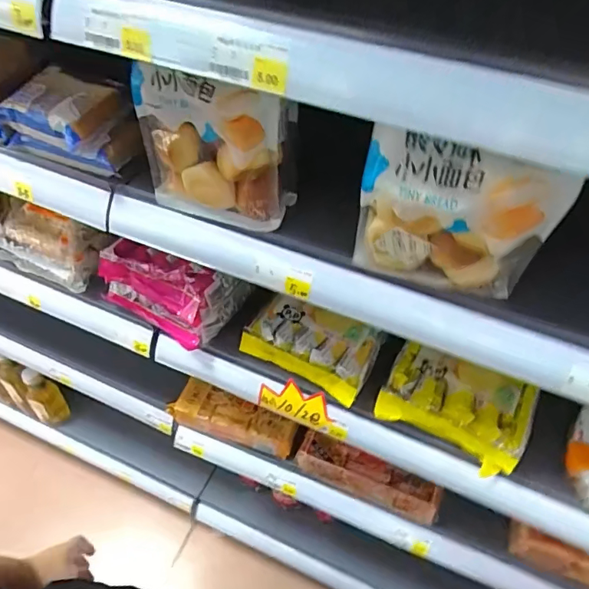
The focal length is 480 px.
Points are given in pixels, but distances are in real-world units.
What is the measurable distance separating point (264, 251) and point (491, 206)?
216 millimetres

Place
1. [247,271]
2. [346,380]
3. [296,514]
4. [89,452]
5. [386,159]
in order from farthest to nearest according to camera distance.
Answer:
[89,452], [296,514], [346,380], [247,271], [386,159]

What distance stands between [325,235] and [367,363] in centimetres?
22.7

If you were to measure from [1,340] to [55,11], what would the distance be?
820 millimetres

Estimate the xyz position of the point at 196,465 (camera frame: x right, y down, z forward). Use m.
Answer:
(-0.248, 0.435, 1.222)

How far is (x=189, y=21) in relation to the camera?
367 mm

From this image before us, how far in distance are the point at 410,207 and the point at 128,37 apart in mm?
248

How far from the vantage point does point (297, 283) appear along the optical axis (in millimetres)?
470

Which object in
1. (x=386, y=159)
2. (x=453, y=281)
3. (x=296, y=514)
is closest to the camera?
(x=386, y=159)

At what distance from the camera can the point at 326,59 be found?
322mm

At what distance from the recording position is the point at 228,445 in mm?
872

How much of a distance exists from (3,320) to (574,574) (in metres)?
1.13

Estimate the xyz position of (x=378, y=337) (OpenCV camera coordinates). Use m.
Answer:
(0.115, 0.058, 0.660)

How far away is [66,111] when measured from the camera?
0.48m

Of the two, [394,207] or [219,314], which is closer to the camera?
[394,207]

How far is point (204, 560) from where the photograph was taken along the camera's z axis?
4.147ft

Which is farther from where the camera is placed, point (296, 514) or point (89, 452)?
point (89, 452)

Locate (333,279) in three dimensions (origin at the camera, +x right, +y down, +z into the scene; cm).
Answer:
(3.8, -1.4, 46.0)

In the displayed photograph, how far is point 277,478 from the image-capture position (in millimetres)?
857

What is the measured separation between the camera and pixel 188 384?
35.29 inches

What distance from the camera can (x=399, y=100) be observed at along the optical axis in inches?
13.89

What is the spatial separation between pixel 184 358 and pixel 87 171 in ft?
0.97

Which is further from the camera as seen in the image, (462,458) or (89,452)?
(89,452)
